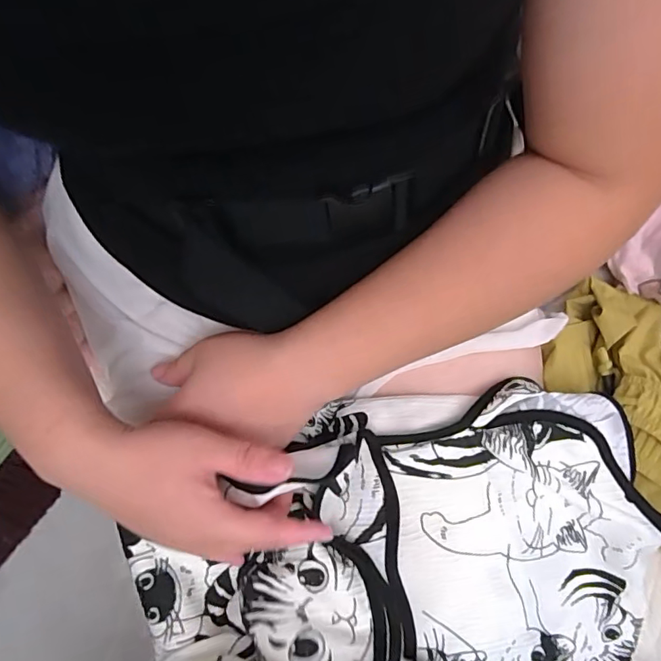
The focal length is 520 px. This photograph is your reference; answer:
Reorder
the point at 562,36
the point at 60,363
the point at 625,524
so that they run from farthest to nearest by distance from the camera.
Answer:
1. the point at 625,524
2. the point at 60,363
3. the point at 562,36

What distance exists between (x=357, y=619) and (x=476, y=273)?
237 millimetres

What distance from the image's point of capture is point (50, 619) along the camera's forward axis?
80.2cm

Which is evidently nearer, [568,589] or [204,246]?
[204,246]

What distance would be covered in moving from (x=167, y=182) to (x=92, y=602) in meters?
0.792

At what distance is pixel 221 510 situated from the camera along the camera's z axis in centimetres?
28.7

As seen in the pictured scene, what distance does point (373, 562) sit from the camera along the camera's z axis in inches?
13.30

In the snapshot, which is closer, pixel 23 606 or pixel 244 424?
pixel 244 424

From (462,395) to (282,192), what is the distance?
17.9cm

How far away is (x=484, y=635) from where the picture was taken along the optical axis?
321 mm

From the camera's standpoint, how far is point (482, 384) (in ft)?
1.191

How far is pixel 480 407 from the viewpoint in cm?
34.0

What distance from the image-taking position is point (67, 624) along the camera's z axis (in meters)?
0.799

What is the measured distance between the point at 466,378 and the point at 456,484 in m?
0.077

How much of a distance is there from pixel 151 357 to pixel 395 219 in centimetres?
20.3

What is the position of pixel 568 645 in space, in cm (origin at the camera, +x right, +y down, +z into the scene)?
(18.1, 23.9, 34.7)

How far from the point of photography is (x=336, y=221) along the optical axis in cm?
30.0

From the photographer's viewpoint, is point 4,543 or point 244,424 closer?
point 244,424

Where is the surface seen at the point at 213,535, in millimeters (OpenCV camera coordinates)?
(-67, 121, 293)

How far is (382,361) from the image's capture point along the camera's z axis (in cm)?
30.2

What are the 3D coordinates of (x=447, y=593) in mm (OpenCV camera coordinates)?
(82, 182, 328)

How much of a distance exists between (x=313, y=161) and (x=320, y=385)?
0.123 meters

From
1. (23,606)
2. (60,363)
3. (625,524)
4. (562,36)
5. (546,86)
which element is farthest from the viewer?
(23,606)
